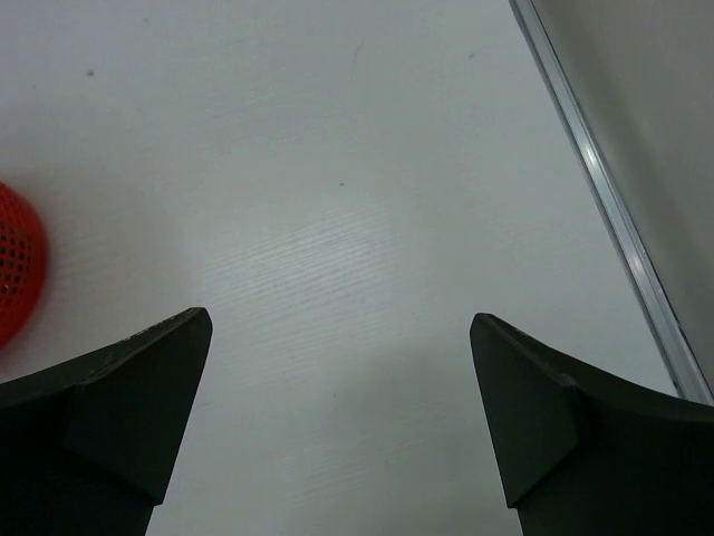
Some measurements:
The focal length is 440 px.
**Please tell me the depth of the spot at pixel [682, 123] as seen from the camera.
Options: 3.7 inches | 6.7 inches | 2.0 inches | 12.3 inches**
12.3 inches

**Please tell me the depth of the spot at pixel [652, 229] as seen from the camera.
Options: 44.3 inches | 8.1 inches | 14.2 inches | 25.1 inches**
14.2 inches

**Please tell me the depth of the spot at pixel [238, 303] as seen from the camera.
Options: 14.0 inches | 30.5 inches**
14.0 inches

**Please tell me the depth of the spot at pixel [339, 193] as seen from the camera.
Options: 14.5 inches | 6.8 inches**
14.5 inches

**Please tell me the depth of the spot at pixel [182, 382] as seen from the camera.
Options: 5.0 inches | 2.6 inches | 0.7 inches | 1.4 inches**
5.0 inches

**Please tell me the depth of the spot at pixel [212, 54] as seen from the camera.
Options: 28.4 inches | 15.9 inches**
15.9 inches

